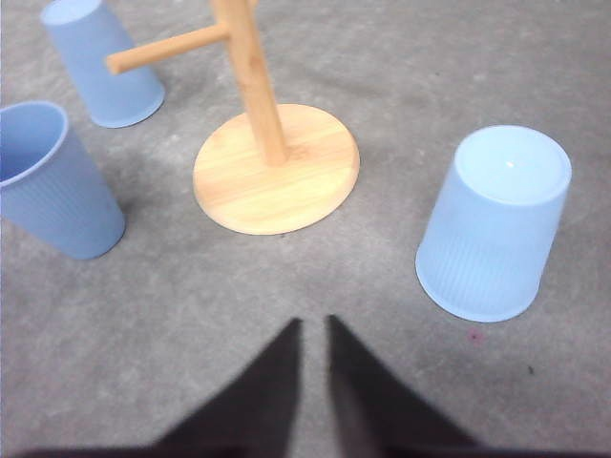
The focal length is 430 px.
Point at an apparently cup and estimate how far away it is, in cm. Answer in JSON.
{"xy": [86, 32], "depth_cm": 38.2}
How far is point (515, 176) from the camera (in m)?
0.223
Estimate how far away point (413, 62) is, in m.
0.458
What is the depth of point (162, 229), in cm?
36.8
